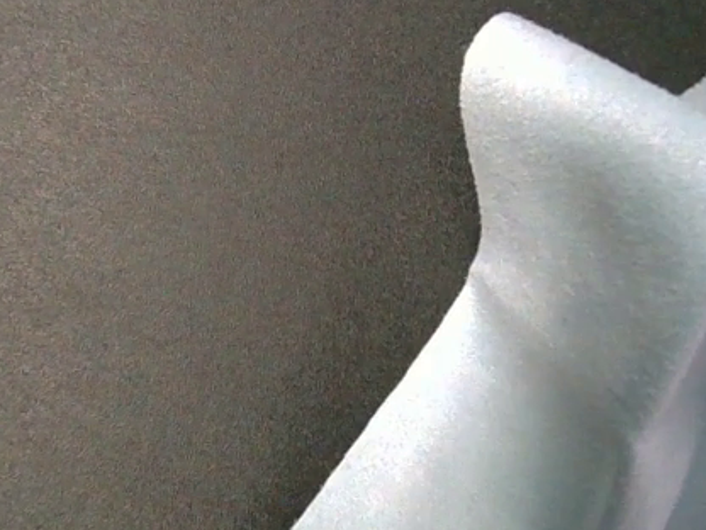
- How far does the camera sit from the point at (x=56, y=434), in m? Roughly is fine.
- Looks like 0.11 m.
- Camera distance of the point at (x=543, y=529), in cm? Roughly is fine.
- That's 9 cm.
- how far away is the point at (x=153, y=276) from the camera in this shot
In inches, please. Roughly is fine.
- I'd say 4 in.
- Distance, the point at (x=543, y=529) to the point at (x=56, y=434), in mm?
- Estimated: 71 mm.
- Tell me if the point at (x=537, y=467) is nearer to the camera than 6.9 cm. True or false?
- False
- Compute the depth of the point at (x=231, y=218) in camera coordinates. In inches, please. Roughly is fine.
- About 4 in from the camera.
